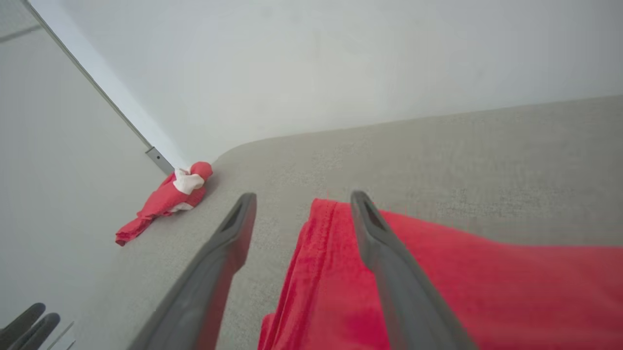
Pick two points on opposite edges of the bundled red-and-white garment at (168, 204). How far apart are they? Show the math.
Actual span ≈ 21.1 cm
Edge pixels: (135, 238), (209, 164)
Apparent span = √((209 - 135)² + (238 - 164)²) = 105 px
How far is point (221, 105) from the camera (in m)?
0.724
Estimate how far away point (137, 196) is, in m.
0.932
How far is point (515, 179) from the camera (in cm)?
18.6
